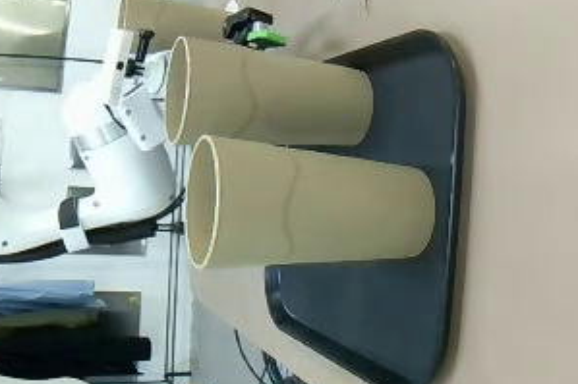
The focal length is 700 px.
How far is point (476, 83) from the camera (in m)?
0.438
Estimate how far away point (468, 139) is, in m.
0.444
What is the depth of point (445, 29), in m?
0.470
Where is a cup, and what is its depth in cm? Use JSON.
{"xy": [265, 203], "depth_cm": 42.1}
